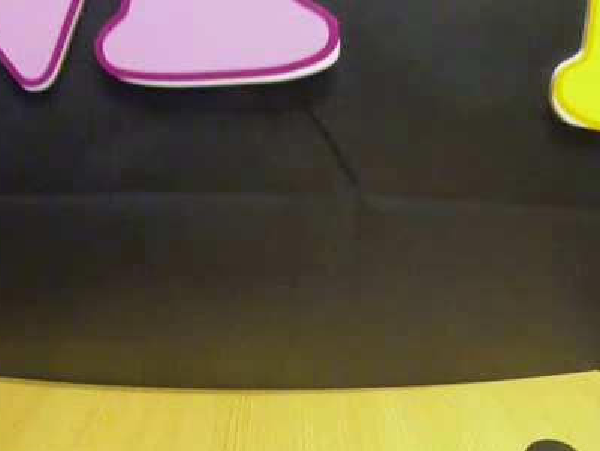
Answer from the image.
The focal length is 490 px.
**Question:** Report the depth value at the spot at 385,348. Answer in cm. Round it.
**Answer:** 42 centimetres.

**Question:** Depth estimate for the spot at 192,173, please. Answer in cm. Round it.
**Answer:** 32 centimetres.

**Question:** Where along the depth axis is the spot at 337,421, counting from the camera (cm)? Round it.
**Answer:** 40 centimetres.

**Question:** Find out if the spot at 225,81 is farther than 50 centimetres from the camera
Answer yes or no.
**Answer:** No.

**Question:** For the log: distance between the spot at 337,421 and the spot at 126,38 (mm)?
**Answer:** 385 millimetres.

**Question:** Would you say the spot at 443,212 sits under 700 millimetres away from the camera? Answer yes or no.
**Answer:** Yes.

